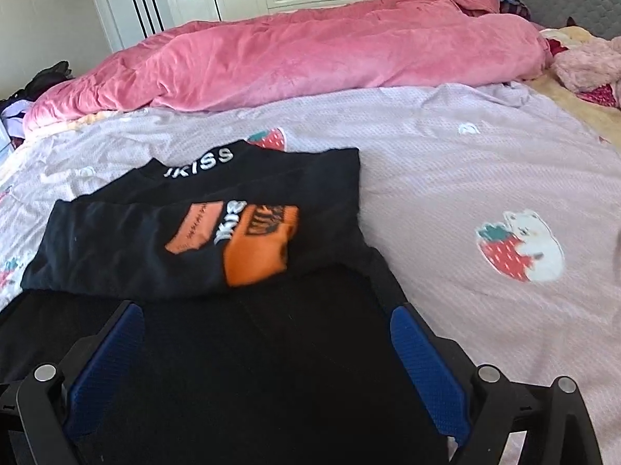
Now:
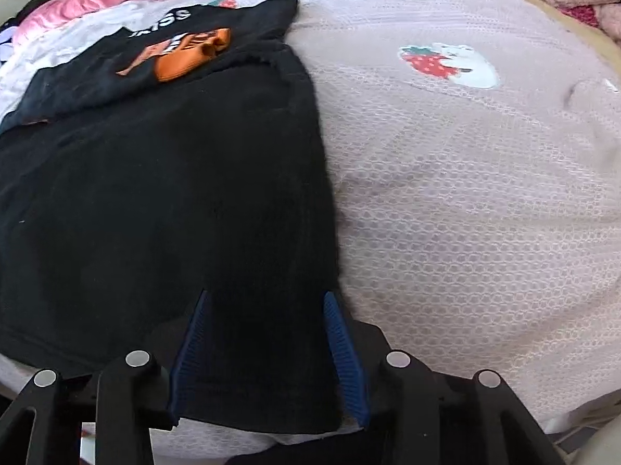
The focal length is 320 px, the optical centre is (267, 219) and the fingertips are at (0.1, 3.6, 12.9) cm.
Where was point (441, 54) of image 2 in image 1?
[514, 235]
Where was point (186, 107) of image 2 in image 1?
[275, 341]
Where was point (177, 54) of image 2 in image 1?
[244, 245]
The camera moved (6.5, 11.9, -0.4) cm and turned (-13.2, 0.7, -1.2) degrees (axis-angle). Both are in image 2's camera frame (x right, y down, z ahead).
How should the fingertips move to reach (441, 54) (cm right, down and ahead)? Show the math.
Same point in image 1: (514, 235)
Lens distortion: too large to triangulate
Depth by eye ≈ 23.5 cm
Right of the camera ≈ 16.0 cm
Down from the camera ≈ -15.2 cm
Offset = (right, down, depth) - fingertips = (16.0, -15.2, 23.5) - (0.1, 3.6, 12.9) = (15.9, -18.8, 10.6) cm
Is that point where the fingertips would close? no
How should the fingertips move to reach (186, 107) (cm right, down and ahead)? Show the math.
Same point in image 1: (275, 341)
Lens distortion: too large to triangulate
Depth by eye ≈ 21.6 cm
Right of the camera ≈ -5.9 cm
Down from the camera ≈ -8.1 cm
Offset = (right, down, depth) - fingertips = (-5.9, -8.1, 21.6) - (0.1, 3.6, 12.9) = (-6.0, -11.7, 8.7) cm
Is that point where the fingertips would close? no
